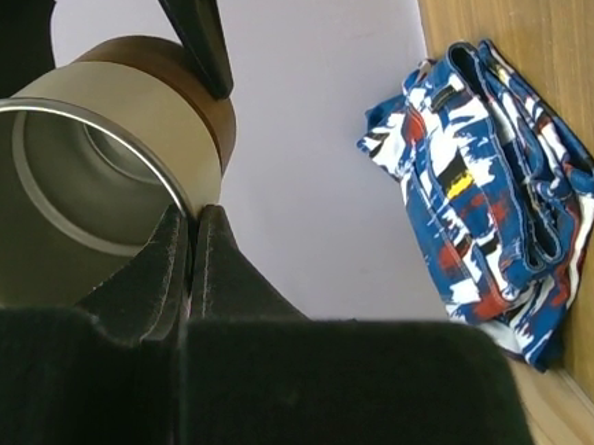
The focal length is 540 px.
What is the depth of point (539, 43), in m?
0.335
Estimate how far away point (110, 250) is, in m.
0.188
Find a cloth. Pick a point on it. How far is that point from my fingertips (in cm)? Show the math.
Where the fingertips would meet: pixel (199, 213), depth ≈ 14.9 cm
Cloth: pixel (498, 180), depth ≈ 39.4 cm
Ahead = object depth - fingertip depth = 39.4 - 14.9 = 24.5 cm
Right of the fingertips ≈ 21.0 cm
Down from the fingertips ≈ 0.7 cm
Distance = sqrt(ahead^2 + right^2 + down^2) = sqrt(24.5^2 + 21.0^2 + 0.7^2) = 32.3 cm
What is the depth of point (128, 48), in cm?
16.9
